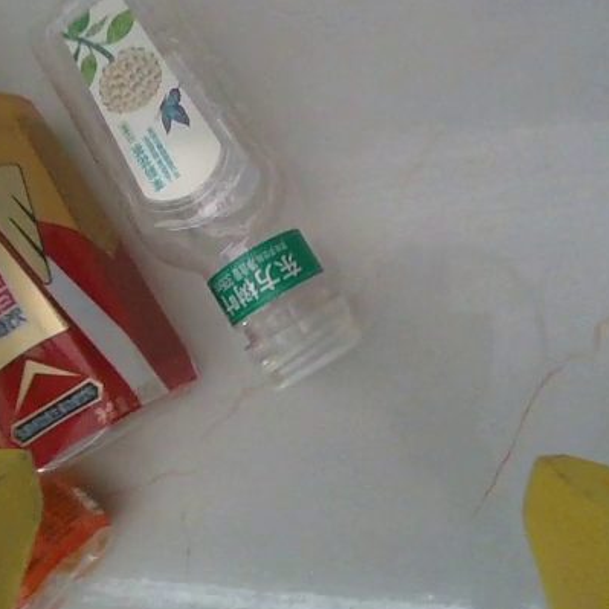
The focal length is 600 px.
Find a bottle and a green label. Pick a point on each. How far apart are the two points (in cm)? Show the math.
Bottle: at (128, 66), depth ≈ 20.5 cm
Green label: at (284, 261), depth ≈ 20.7 cm
Gap across the image ≈ 8.6 cm
Depth gap = 20.7 - 20.5 = 0.2 cm
Straight-line distance = sqrt(gap across the image^2 + depth gap^2) = sqrt(8.6^2 + 0.2^2) = 8.6 cm
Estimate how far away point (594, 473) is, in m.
0.082
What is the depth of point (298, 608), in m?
0.246
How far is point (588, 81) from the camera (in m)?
0.226
